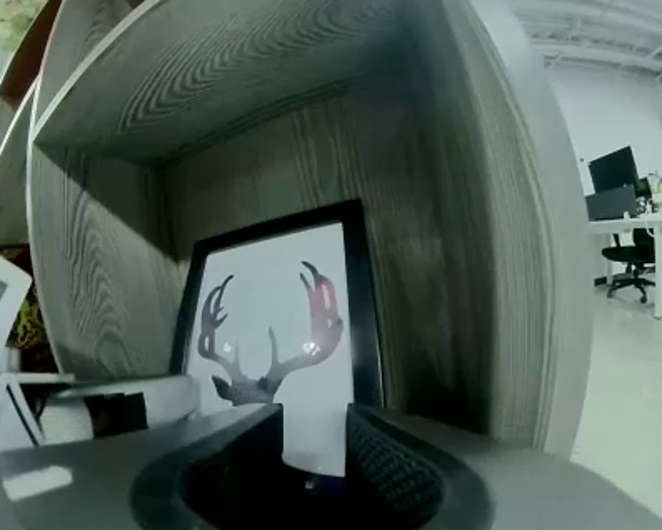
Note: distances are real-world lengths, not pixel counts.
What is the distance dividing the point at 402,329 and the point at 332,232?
89mm

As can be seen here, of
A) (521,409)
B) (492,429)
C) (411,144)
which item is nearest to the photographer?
(521,409)

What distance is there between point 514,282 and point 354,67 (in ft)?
0.553

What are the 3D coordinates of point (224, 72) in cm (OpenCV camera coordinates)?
(-6.4, -12.1, 12.9)

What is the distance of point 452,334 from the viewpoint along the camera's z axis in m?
0.172

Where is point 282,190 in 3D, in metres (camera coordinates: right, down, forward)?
(-0.039, -0.061, 0.199)

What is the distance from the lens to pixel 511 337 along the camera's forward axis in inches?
3.04

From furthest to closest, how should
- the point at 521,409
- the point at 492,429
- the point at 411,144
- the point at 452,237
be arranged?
the point at 411,144
the point at 452,237
the point at 492,429
the point at 521,409

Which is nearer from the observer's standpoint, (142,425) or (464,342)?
(142,425)

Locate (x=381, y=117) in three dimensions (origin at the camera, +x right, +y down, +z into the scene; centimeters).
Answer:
(3.8, -11.1, 17.6)

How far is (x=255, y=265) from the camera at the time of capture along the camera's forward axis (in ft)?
0.544

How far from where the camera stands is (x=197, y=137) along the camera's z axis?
191mm

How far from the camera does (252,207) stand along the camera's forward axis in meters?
0.206

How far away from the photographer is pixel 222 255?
0.579ft

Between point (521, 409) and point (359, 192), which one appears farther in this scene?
point (359, 192)

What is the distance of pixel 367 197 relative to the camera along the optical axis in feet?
0.603

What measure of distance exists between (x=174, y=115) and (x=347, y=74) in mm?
128

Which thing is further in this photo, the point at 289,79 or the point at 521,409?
the point at 289,79

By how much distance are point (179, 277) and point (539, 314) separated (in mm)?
271

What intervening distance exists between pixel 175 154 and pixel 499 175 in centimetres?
25.2

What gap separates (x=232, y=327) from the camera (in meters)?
0.146

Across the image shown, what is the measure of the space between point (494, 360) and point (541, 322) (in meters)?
0.048

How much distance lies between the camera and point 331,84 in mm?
167
